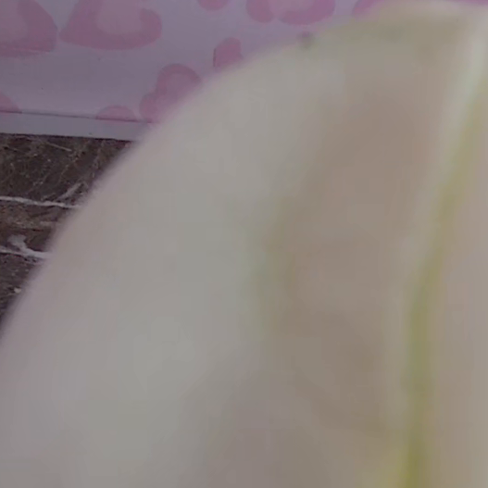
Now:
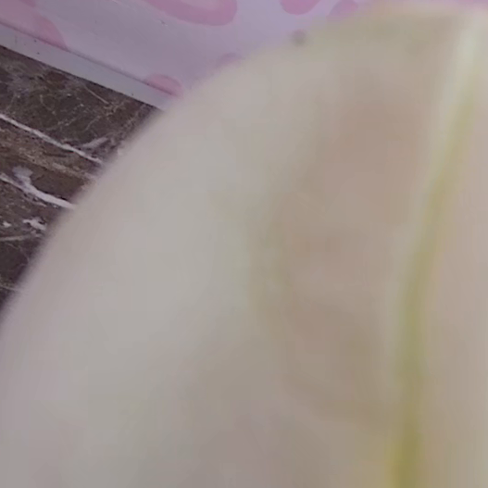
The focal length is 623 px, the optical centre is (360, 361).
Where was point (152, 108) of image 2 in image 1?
[113, 141]
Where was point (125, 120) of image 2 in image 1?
[91, 161]
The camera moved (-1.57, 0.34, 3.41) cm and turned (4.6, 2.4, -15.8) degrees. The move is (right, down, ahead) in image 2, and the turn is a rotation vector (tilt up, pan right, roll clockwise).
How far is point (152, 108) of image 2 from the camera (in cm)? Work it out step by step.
In image 1: (113, 141)
Lens distortion: small, but non-square pixels can throw off triangulation
Estimated depth ≈ 46.9 cm
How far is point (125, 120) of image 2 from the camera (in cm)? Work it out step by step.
In image 1: (91, 161)
Lens distortion: small, but non-square pixels can throw off triangulation
Estimated depth ≈ 44.9 cm
